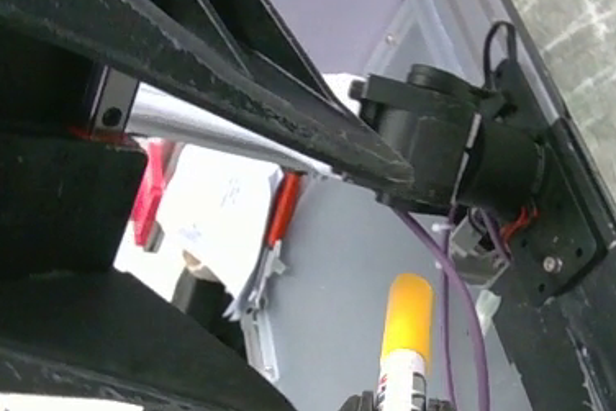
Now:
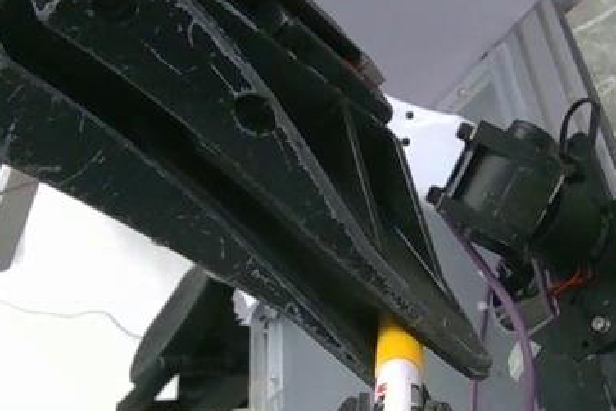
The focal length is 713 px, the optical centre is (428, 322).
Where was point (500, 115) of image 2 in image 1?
[429, 56]
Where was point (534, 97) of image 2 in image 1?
[459, 29]
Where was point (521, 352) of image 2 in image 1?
[483, 308]
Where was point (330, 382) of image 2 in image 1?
[324, 360]
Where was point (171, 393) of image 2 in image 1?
hidden
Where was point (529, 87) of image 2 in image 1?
[453, 19]
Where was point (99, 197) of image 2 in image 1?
moved
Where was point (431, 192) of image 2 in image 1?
hidden
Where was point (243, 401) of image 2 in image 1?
hidden
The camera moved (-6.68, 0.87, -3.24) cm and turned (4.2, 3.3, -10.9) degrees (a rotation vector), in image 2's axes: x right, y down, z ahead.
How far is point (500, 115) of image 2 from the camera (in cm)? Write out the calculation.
Match in image 1: (429, 56)
Lens distortion: small
Corrected for the turn = (429, 56) rotated by (-4.2, -3.3, 10.9) degrees = (433, 115)
Disparity in x = 433 − 500 = -67 px
Pixels from centre = 433 − 428 = 5 px
Depth = (focal length × move right − pixels from centre × move ahead) / disparity = (713 × (-6.68) − 5 × (-3.24)) / (-67) = (-4762.84 − (-16.2)) / (-67) = -4746.64 / (-67) = 70.8 cm
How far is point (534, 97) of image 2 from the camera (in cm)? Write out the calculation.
Match in image 1: (459, 29)
Lens distortion: small
Corrected for the turn = (459, 29) rotated by (-4.2, -3.3, 10.9) degrees = (466, 96)
Disparity in x = 466 − 534 = -68 px
Pixels from centre = 466 − 428 = 38 px
Depth = (focal length × move right − pixels from centre × move ahead) / disparity = (713 × (-6.68) − 38 × (-3.24)) / (-68) = (-4762.84 − (-123.12)) / (-68) = -4639.72 / (-68) = 68.2 cm
